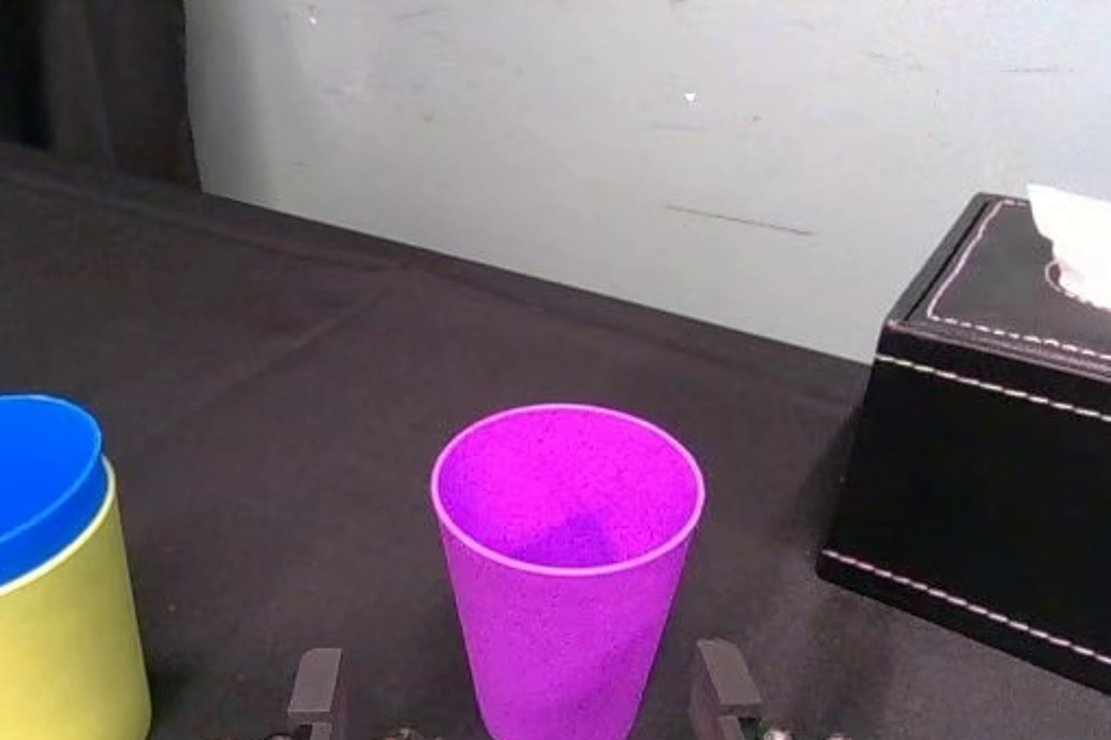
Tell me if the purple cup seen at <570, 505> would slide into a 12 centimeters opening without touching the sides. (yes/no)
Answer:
Yes.
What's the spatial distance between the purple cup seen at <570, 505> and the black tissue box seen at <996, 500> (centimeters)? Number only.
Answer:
11.7
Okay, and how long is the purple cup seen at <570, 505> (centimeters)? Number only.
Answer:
9.1
